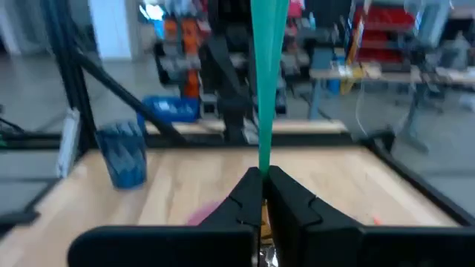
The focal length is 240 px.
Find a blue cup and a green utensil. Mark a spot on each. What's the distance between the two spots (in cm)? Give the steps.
Blue cup: pixel (119, 137), depth ≈ 42.4 cm
Green utensil: pixel (269, 10), depth ≈ 8.5 cm
Offset in the image plane ≈ 22.8 cm
Depth offset = 42.4 − 8.5 = 33.9 cm
Total distance = √(offset in the image plane² + depth offset²) = √(22.8² + 33.9²) = 40.9 cm
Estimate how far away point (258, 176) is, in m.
0.091
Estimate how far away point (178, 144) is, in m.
0.609
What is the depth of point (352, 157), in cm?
61.2
